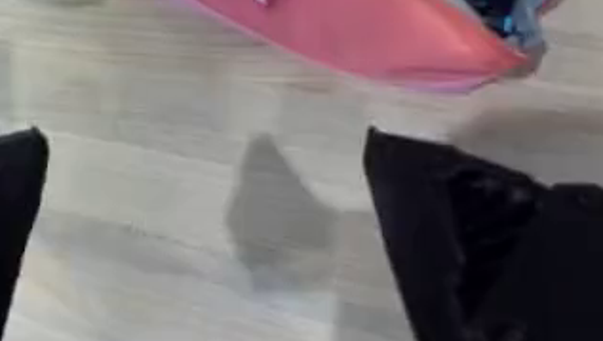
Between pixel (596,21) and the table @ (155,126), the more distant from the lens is the table @ (155,126).
